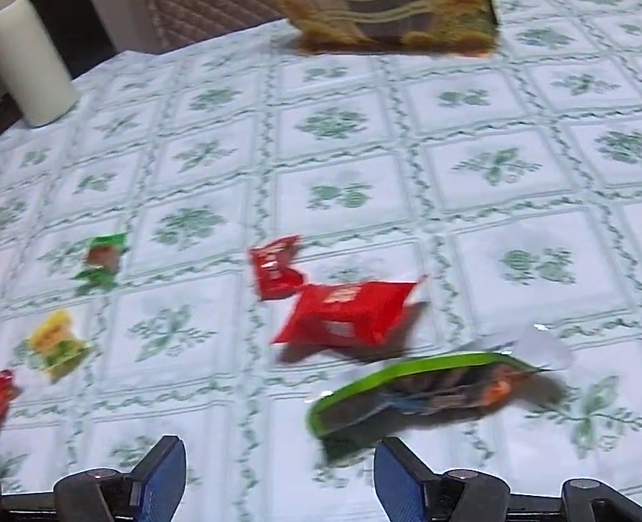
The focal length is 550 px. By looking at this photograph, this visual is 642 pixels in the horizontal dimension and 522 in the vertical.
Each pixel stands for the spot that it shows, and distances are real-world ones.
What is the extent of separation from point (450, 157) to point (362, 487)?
21.9cm

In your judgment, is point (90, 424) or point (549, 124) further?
point (549, 124)

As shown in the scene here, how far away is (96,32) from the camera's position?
2814mm

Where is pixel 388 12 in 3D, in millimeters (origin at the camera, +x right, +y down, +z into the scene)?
(60, -211, 438)

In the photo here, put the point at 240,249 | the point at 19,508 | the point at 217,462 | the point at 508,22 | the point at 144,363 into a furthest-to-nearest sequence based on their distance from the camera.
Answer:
1. the point at 508,22
2. the point at 240,249
3. the point at 144,363
4. the point at 217,462
5. the point at 19,508

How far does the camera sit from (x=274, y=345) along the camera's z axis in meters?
0.277

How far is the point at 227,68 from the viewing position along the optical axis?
527 mm

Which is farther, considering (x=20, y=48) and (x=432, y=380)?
(x=20, y=48)

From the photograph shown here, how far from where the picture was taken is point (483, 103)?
38.7 centimetres

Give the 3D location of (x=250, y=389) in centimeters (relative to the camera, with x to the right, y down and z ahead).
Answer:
(-3.3, 6.2, 26.1)

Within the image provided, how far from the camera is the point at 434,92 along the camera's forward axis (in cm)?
41.0

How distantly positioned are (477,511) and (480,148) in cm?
30.5

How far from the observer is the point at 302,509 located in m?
0.214

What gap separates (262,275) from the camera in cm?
29.9

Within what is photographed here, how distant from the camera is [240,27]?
1.127 metres

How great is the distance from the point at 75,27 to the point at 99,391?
3.152m

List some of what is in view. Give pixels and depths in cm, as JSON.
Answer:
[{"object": "long green packet", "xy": [423, 393], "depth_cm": 21.5}]
